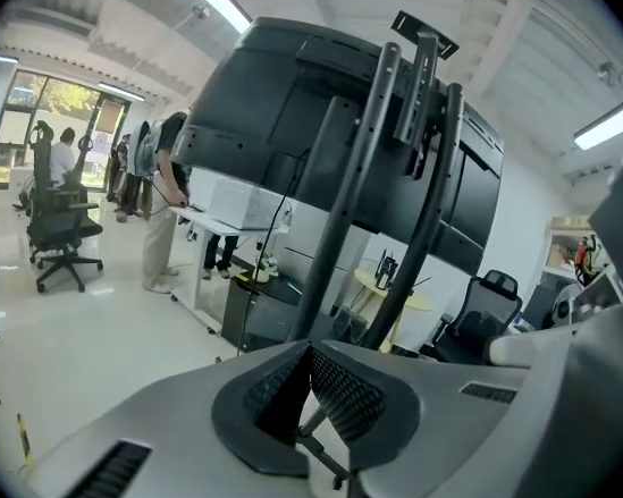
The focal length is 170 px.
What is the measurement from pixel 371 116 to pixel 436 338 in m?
1.611

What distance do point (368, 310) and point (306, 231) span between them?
0.867 metres

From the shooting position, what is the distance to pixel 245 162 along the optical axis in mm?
396

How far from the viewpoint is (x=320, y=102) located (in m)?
0.391

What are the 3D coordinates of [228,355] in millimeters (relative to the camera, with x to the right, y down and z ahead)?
(-542, 697, 943)

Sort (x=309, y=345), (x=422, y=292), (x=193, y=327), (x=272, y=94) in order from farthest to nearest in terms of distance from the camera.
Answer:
(x=422, y=292) → (x=193, y=327) → (x=272, y=94) → (x=309, y=345)

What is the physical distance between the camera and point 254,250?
7.139 feet

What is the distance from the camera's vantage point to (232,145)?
1.264 feet

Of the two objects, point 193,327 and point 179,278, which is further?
point 179,278

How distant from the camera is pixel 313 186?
407 millimetres

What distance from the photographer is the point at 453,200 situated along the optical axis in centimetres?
47.3

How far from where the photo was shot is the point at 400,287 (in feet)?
1.260

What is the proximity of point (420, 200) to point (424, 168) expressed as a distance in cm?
9.7

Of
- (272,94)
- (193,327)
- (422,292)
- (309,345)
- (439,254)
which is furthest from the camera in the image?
(422,292)

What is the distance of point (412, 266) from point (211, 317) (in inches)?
56.36

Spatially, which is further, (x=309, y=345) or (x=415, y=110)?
(x=415, y=110)

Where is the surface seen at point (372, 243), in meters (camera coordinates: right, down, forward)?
(0.557, -0.053, 1.505)

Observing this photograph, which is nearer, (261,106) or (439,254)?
(261,106)

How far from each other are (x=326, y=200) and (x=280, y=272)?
1.003 m

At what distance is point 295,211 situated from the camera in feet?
4.082

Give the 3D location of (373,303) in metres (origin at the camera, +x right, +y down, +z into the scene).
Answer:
(0.559, 0.488, 1.439)

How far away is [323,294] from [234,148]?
1.413 ft

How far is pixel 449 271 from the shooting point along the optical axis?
4.198 feet
